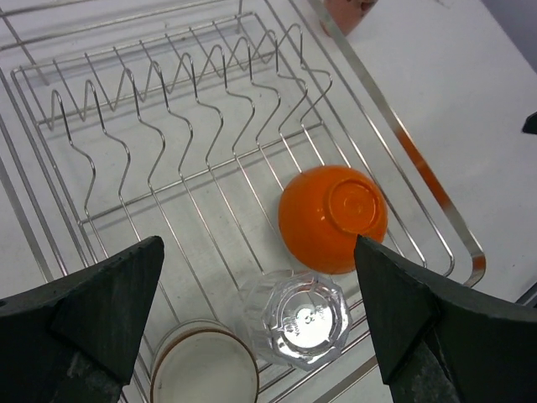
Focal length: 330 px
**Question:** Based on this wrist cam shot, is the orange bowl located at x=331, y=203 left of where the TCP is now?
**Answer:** nope

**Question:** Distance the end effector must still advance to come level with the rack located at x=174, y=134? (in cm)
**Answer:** Close to 21.9 centimeters.

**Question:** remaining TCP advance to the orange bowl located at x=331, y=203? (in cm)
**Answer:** 11.8 centimeters.

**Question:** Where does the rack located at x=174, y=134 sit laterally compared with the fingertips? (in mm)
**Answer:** Around 101 millimeters left.

